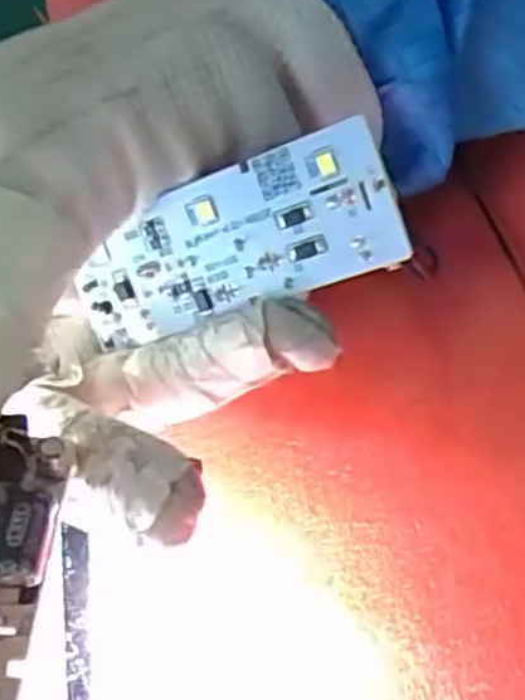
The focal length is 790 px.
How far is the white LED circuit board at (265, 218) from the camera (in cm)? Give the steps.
Edges: (81, 303), (391, 183)
Actual span ≈ 5.8 cm
Apparent span = sqrt((391 - 81)^2 + (303 - 183)^2) = 332 px
Depth = focal length * actual span / apparent span = 790 * 5.8 / 332 = 13.8 cm
